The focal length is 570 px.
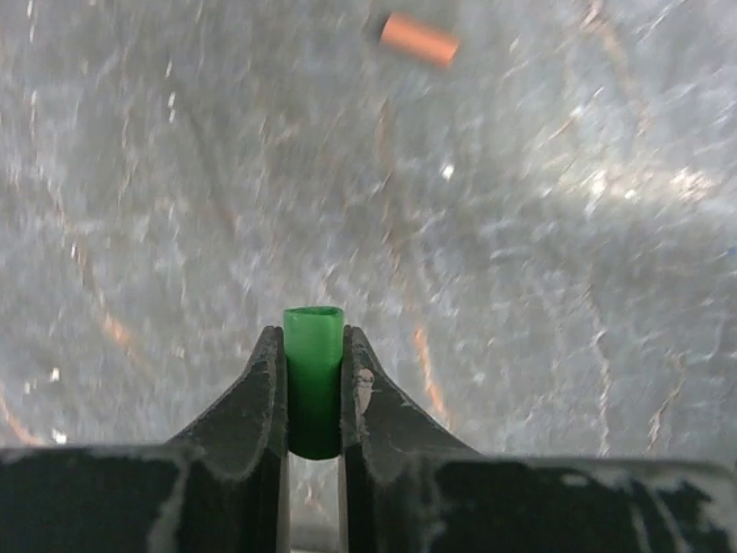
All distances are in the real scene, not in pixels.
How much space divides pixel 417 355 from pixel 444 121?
11.8 centimetres

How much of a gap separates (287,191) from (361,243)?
0.144ft

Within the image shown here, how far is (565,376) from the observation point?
292mm

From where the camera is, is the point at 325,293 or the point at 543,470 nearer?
the point at 543,470

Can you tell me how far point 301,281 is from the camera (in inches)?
11.29

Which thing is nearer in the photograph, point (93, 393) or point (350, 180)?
point (350, 180)

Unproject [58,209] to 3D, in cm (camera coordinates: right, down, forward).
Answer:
(-16.3, -3.5, 28.4)

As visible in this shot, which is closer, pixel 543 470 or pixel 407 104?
pixel 543 470

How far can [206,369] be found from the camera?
1.028ft

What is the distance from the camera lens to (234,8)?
9.42 inches

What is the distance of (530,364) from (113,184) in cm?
22.8

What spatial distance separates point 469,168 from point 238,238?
0.12m

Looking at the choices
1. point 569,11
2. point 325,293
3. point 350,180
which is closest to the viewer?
point 569,11

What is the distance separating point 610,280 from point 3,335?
333mm

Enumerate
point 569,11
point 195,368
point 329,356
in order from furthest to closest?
point 195,368 → point 569,11 → point 329,356

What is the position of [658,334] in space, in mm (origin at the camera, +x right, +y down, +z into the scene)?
(136, 27, 279)

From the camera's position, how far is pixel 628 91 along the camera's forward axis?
23.9 centimetres

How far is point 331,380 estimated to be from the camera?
0.340 feet

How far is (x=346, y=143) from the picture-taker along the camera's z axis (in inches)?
10.14

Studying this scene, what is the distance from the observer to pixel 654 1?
225mm

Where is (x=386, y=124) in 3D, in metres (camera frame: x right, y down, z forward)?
(0.008, -0.068, 0.253)

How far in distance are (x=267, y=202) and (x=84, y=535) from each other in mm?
248

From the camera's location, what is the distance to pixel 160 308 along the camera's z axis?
0.30m
